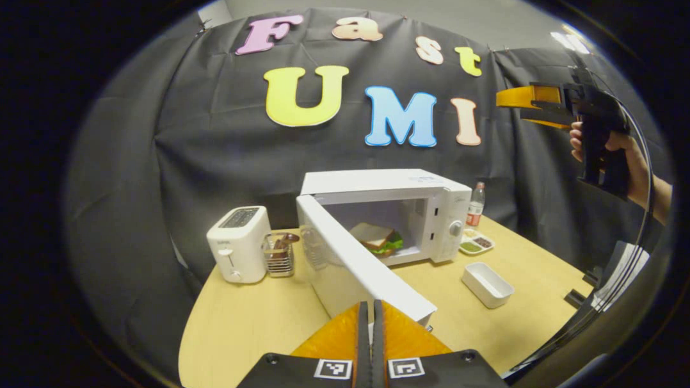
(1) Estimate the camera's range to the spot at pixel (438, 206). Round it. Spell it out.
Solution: Fifty-two centimetres.
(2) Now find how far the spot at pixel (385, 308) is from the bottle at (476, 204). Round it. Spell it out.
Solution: Eighty-one centimetres.
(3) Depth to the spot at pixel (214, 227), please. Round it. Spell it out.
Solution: Forty-seven centimetres.
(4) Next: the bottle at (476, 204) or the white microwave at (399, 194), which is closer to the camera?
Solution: The white microwave.
